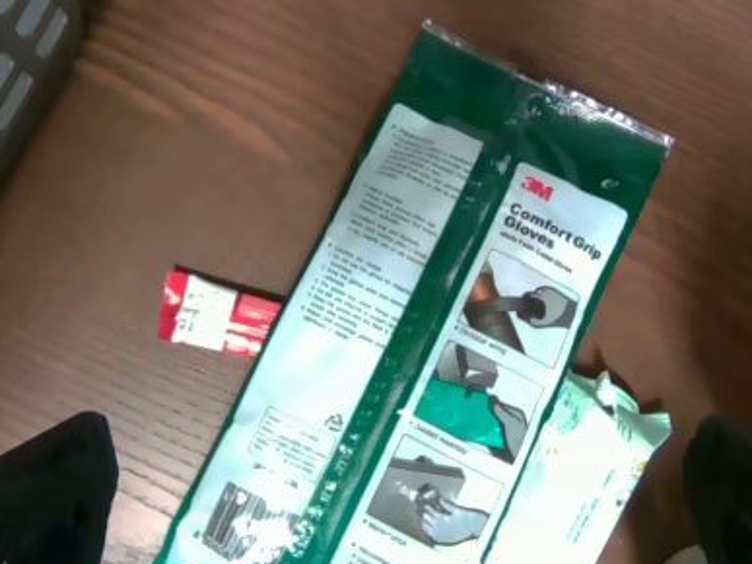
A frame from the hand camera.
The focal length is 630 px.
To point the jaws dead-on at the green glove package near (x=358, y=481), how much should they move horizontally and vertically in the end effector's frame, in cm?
1.6cm to the left, then 15.5cm down

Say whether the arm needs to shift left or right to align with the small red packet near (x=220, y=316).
left

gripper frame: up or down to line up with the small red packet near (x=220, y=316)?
down

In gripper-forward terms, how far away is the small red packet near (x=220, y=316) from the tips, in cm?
around 18.3cm

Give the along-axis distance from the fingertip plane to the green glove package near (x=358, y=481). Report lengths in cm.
around 13.3cm

